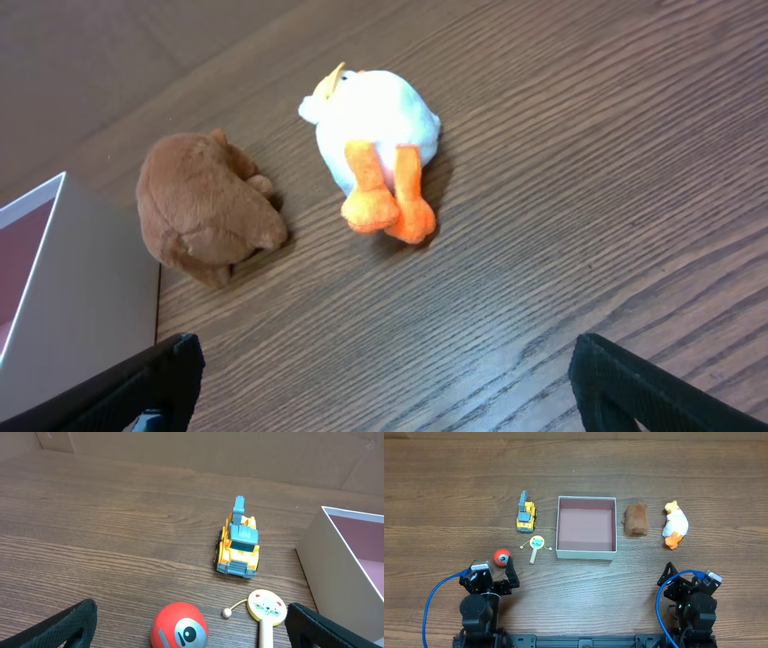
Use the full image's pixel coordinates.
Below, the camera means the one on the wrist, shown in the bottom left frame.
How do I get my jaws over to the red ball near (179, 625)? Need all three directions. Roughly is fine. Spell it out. left: one centimetre; down: eight centimetres; forward: six centimetres
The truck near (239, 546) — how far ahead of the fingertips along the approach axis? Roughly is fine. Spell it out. seventeen centimetres
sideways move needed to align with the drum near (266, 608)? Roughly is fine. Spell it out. right: ten centimetres
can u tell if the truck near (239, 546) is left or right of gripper right
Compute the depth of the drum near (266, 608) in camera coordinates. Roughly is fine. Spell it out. twenty-five centimetres
